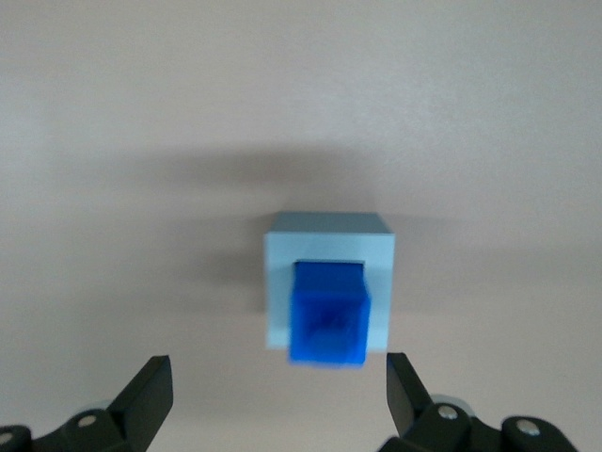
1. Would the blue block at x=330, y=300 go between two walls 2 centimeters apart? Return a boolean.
False
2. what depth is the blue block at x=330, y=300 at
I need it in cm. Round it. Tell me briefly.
It's roughly 21 centimeters from the lens.
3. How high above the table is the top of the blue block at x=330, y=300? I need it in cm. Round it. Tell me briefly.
Its top is 14 centimeters up.
